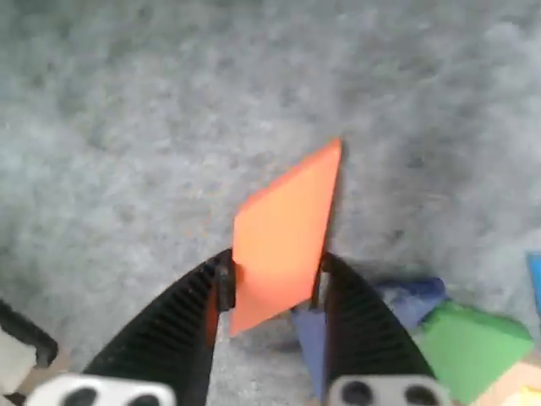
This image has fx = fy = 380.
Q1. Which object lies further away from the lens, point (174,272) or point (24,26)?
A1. Point (174,272).

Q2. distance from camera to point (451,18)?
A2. 3.4 inches.

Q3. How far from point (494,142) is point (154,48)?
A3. 3.5 inches.

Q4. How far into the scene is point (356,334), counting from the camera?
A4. 3.5 inches.

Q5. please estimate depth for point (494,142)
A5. 4.0 inches.

